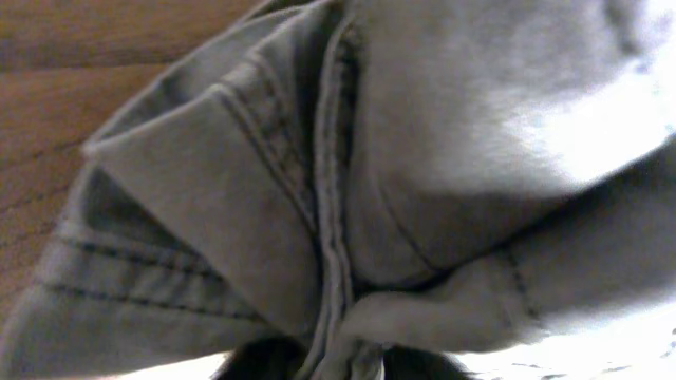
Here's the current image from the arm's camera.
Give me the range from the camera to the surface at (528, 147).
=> Roughly 66 millimetres from the viewpoint.
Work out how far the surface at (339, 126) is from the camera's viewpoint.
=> The camera is 82 millimetres from the surface at (339, 126).
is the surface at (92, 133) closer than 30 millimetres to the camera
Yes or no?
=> no
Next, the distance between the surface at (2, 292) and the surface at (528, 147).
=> roughly 113 millimetres
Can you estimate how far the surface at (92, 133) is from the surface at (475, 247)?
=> Looks like 88 millimetres.
